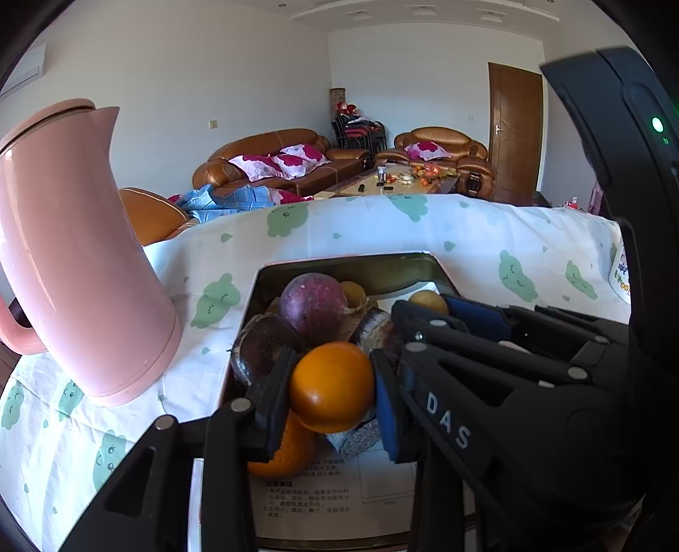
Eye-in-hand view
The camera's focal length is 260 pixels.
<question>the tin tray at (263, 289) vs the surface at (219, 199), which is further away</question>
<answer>surface at (219, 199)</answer>
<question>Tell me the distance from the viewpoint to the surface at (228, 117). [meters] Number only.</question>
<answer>2.205</answer>
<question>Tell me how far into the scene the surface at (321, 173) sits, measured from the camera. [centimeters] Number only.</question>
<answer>242.3</answer>
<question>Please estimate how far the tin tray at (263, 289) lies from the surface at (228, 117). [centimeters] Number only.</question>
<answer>293.7</answer>
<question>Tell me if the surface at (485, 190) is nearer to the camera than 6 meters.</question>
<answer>yep</answer>
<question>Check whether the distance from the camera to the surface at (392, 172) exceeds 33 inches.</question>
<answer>yep</answer>
